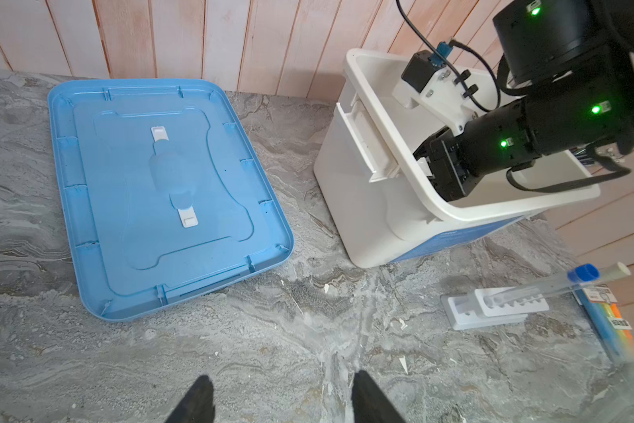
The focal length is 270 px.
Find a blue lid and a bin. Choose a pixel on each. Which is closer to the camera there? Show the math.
Blue lid: at (177, 222), depth ≈ 33.6 cm
Bin: at (397, 222), depth ≈ 28.9 cm
Comparison: 28.9 < 33.6
Closer to the camera: bin
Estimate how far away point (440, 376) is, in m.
0.353
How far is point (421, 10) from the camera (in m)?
0.480
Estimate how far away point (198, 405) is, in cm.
7.8
